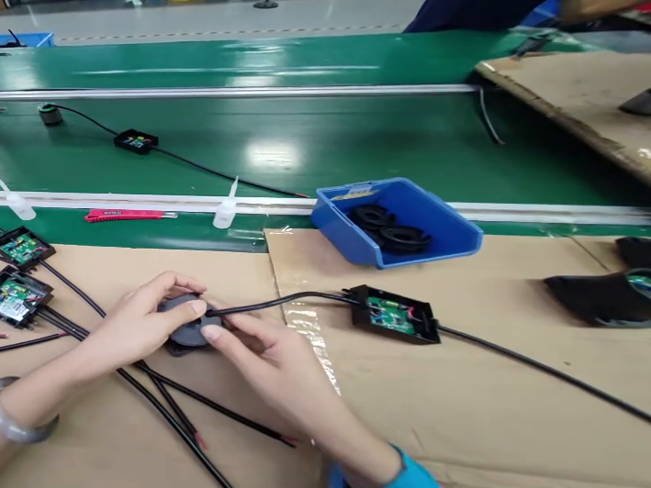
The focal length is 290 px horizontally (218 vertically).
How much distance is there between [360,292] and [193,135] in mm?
1085

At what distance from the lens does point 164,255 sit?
0.340m

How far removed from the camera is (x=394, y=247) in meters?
0.445

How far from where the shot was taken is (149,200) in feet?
1.214

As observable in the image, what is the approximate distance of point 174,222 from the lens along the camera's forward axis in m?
0.375

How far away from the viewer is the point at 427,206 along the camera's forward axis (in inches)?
18.37

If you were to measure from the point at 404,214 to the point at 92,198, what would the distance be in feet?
1.355

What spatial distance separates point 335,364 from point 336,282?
0.371ft

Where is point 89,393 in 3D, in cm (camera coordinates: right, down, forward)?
(-18.6, 18.8, 21.6)

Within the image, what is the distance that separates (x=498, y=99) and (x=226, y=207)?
66.8 centimetres

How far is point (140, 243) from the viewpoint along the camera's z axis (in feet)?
1.096

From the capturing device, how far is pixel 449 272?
1.591 feet

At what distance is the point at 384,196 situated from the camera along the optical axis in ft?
1.650

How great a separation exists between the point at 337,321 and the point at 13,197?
0.427m

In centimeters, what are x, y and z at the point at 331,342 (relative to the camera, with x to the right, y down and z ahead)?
(0.3, 13.0, 36.1)

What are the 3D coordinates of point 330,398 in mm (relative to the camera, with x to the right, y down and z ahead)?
(1, 139, 247)

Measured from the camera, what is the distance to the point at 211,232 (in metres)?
0.389

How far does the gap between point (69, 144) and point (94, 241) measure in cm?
35.8
